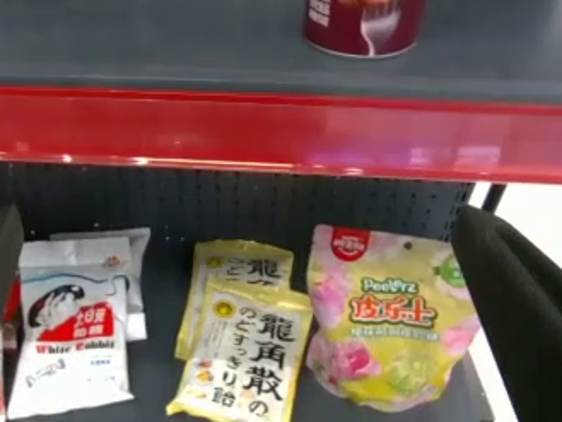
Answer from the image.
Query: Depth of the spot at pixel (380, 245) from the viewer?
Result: 549 millimeters
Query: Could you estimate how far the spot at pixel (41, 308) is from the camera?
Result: 628 millimeters
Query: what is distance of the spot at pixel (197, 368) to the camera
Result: 613 millimeters
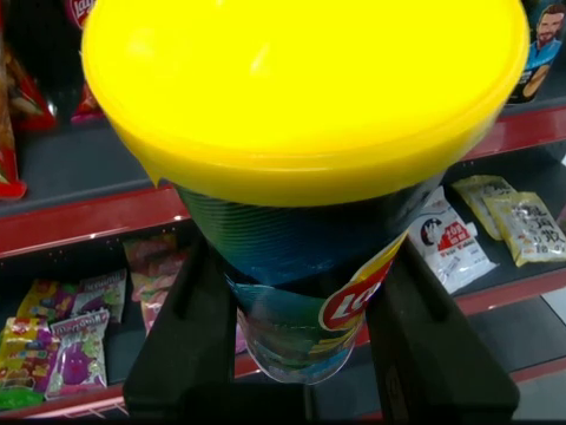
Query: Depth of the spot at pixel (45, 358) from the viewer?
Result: 673 millimeters
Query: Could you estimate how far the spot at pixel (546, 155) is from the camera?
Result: 993 millimeters
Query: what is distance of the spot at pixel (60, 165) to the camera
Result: 416 millimeters
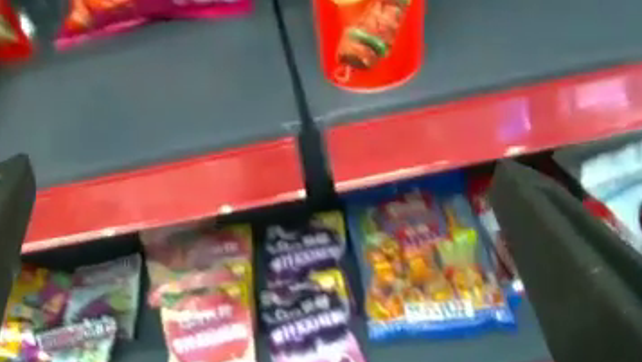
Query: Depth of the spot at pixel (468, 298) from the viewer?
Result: 694 millimeters
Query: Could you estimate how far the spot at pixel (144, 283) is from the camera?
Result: 786 millimeters
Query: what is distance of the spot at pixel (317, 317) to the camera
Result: 710 millimeters
